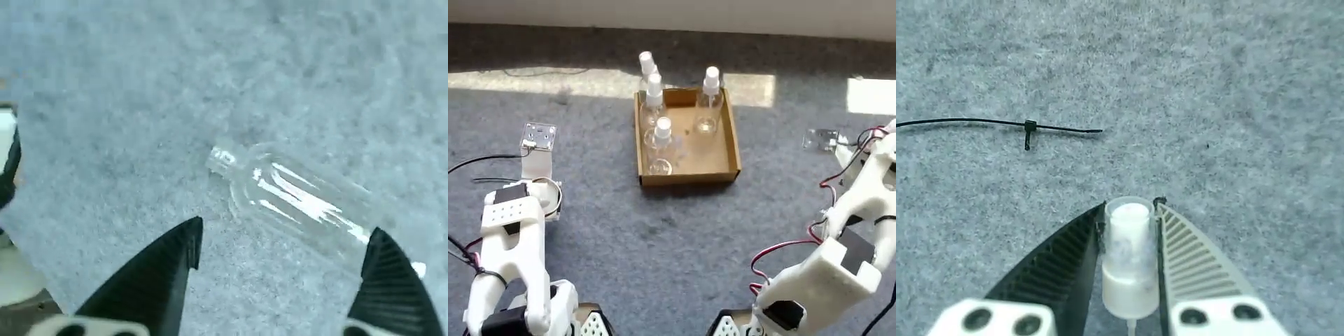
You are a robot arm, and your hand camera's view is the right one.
**The point at column 1025, row 141 — depth, in centimetres? Tell me briefly.**
It's 14.9 centimetres away.

**So how far away from us is the point at column 1231, row 171 in this picture, in centimetres? Tell me briefly.**
Roughly 13.8 centimetres.

**Let me know how far beyond the point at column 1325, row 28 the point at column 955, row 43 sits along the viewing direction. (Unit: centimetres) Tell me briefly.**
That's about 2.9 centimetres.

**Could you work out the distance between the point at column 955, row 43 and the point at column 1325, row 28, in centimetres? Tell me briefly.**
roughly 16.7 centimetres

